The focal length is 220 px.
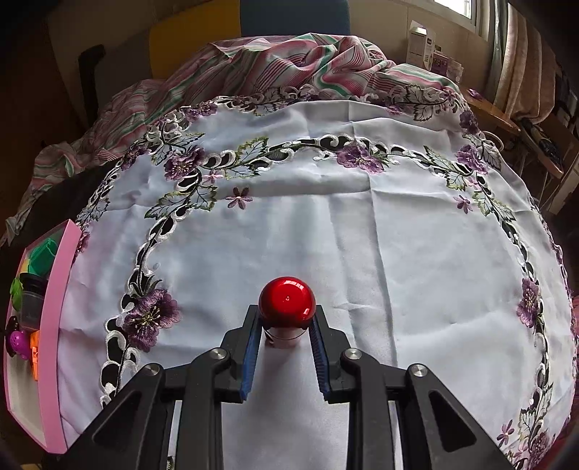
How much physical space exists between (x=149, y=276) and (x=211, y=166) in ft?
0.507

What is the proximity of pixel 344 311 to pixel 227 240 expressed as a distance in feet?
0.382

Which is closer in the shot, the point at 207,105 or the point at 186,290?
the point at 186,290

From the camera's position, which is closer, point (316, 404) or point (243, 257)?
point (316, 404)

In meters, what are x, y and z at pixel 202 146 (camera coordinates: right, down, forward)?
(-0.117, -0.151, 0.275)

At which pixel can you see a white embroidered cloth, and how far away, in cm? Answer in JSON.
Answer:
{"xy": [325, 224], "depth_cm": 19.7}

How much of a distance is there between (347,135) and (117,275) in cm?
32.0

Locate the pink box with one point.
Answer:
(54, 310)

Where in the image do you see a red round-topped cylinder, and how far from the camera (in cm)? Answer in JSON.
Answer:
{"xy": [287, 302], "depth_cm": 9.3}

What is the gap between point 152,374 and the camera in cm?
6.0

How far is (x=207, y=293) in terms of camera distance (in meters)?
0.170

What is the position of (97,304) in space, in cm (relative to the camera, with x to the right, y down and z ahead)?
(-19.1, 5.3, 16.3)

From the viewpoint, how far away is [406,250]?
0.579ft

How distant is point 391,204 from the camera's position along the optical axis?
20.2 cm

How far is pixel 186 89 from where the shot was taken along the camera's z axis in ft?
1.406

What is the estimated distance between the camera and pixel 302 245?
0.615 ft

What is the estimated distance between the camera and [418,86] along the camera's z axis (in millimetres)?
246

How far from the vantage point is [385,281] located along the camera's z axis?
16.4 cm

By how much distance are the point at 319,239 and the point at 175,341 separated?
0.146 meters

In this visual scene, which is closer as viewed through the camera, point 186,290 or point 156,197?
point 186,290
